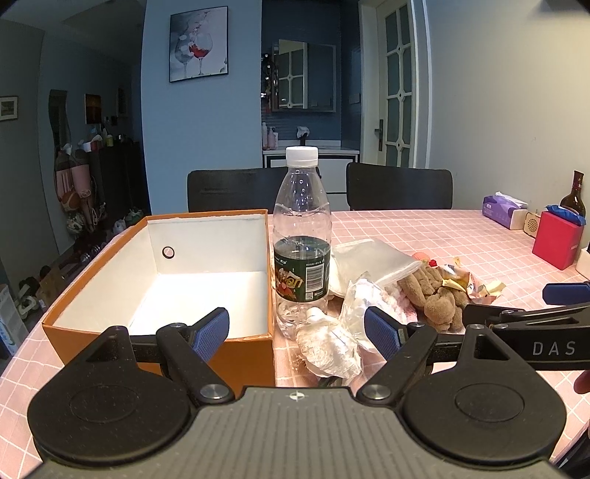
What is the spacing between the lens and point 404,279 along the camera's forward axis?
12.94 inches

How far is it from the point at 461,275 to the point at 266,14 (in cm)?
266.4

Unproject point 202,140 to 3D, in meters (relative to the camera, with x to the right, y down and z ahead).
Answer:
(-0.692, -0.763, 1.802)

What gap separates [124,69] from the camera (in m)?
2.78

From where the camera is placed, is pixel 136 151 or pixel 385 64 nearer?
pixel 385 64

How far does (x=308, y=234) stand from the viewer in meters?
0.27

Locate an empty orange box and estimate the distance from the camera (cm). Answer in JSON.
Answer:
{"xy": [236, 341], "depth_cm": 17.1}

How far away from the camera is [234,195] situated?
797 mm

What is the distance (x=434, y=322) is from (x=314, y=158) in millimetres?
248

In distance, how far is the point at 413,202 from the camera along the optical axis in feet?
2.88

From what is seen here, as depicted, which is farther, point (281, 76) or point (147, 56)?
point (281, 76)

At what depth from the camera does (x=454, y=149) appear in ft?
3.44

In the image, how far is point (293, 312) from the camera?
12.13 inches

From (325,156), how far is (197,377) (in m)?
2.15

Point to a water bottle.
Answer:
(301, 239)

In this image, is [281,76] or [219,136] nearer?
[219,136]

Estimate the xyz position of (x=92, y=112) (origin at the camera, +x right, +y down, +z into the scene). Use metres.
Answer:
(-2.464, -1.610, 2.317)

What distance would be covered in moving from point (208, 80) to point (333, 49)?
1.27 meters

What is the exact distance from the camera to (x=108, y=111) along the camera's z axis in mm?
2652
